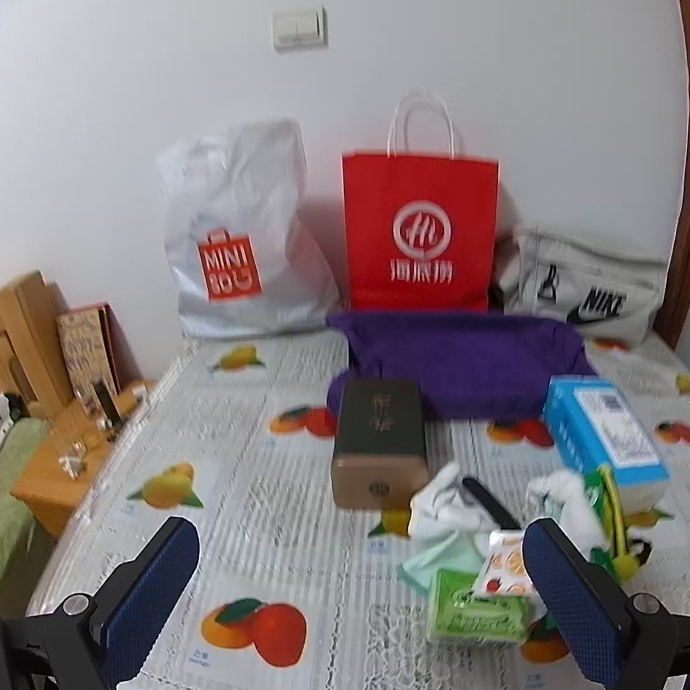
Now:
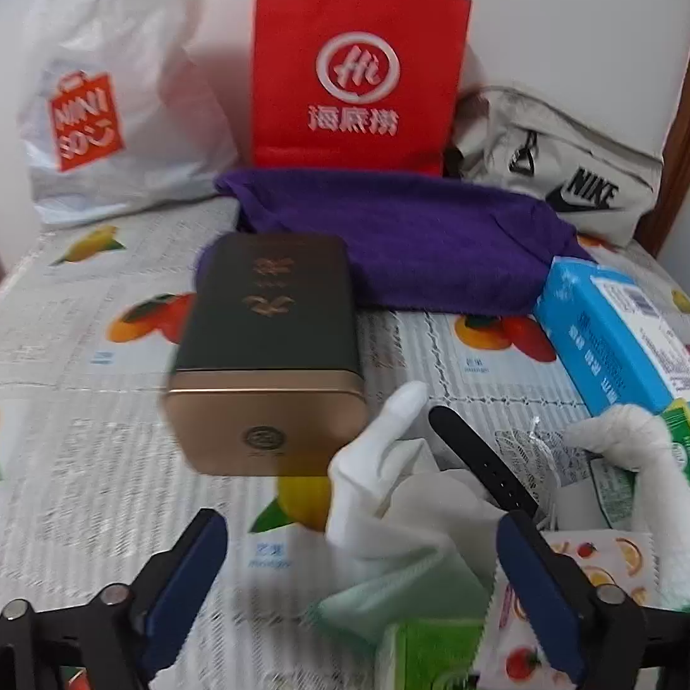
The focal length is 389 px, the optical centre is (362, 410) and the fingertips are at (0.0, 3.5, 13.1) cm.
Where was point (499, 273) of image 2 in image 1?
[514, 394]
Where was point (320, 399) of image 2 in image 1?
[406, 470]
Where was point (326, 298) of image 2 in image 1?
[409, 421]
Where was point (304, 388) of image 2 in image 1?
[399, 464]
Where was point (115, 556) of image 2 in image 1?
[290, 548]
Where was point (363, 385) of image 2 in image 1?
[427, 464]
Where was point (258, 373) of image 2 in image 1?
[376, 457]
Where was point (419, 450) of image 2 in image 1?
[454, 494]
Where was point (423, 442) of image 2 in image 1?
[456, 490]
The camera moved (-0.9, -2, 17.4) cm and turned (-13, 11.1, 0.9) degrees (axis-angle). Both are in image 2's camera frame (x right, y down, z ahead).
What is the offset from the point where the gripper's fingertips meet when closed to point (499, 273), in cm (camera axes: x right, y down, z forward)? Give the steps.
In image 1: (514, 394)
Lens distortion: large, but it has little effect on this depth
Corrected for the turn = (514, 394) rotated by (13, -11.1, -0.9) degrees = (435, 305)
Shift in x = 435 − 499 = -64 px
Pixels from centre = 435 − 362 = 73 px
Depth = (focal length × move right − pixels from centre × move ahead) ÷ shift = (389 × (-0.9) − 73 × 17.4) ÷ (-64) = (-350.1 − 1270.2) ÷ (-64) = -1620.3 ÷ (-64) = 25.3 cm
Right of the camera ≈ 9.8 cm
Down from the camera ≈ -9.7 cm
From the fingertips = (right, down, depth) − fingertips = (9.8, -9.7, 25.3) − (0.0, 3.5, 13.1) = (9.8, -13.2, 12.2) cm
Is that point where the fingertips would close? no
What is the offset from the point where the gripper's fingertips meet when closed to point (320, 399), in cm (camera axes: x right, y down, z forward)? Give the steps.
In image 1: (406, 470)
Lens distortion: small
Corrected for the turn = (406, 470) rotated by (13, -11.1, -0.9) degrees = (330, 381)
Shift in y = 381 − 399 = -18 px
Pixels from centre = 381 − 410 = -29 px
Depth = (focal length × move down − pixels from centre × move ahead) ÷ shift = (389 × (-2) − (-29) × 17.4) ÷ (-18) = (-778 − (-504.6)) ÷ (-18) = -273.4 ÷ (-18) = 15.2 cm
Right of the camera = (x − centre x) × depth ÷ focal length = (320 − 362) × 15.2 ÷ 389 = -1.6 cm
Down from the camera = (y − centre y) × depth ÷ focal length = (399 − 410) × 15.2 ÷ 389 = -0.4 cm
From the fingertips = (right, down, depth) − fingertips = (-1.6, -0.4, 15.2) − (0.0, 3.5, 13.1) = (-1.6, -3.9, 2.1) cm
Is that point where the fingertips would close? no
